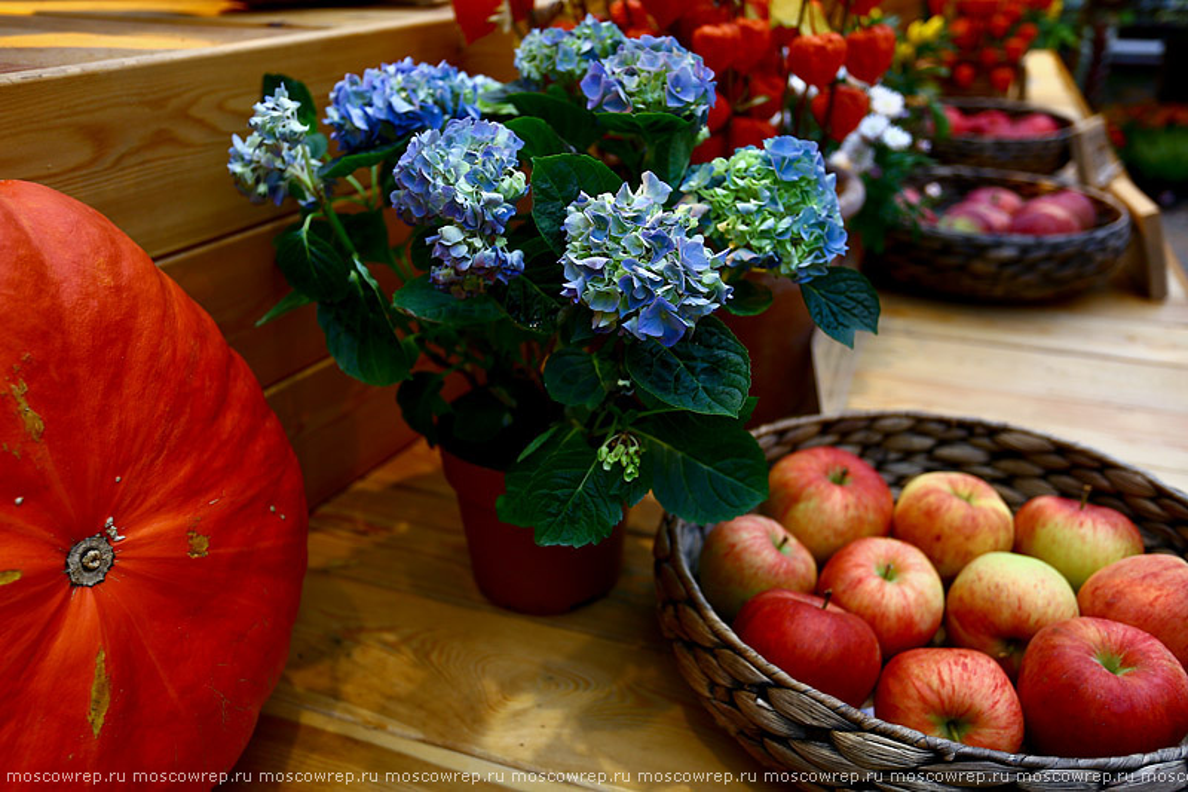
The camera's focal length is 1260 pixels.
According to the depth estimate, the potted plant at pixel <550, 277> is 0.753m from the camera.
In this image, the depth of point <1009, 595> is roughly 0.830m.
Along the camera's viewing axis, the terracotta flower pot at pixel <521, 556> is 0.889m out.
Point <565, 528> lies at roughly 0.744m from the camera.
